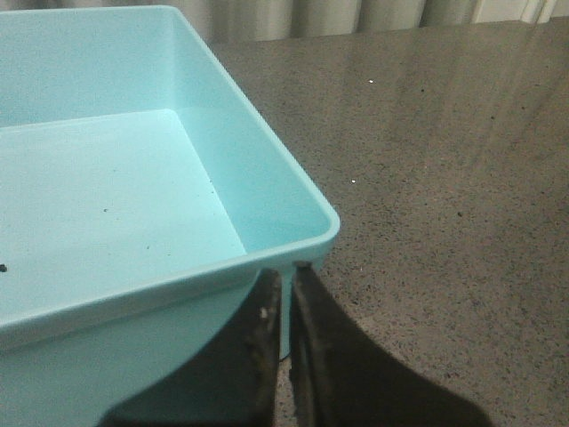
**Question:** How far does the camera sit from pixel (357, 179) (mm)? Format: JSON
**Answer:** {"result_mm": 399}

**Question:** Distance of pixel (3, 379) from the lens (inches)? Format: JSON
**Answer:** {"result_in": 6.2}

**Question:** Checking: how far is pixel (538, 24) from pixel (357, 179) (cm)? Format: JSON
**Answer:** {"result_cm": 71.0}

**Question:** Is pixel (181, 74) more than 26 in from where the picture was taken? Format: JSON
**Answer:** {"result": false}

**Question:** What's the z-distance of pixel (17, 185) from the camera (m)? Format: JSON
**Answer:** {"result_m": 0.337}

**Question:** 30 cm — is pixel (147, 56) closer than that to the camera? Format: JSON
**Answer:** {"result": false}

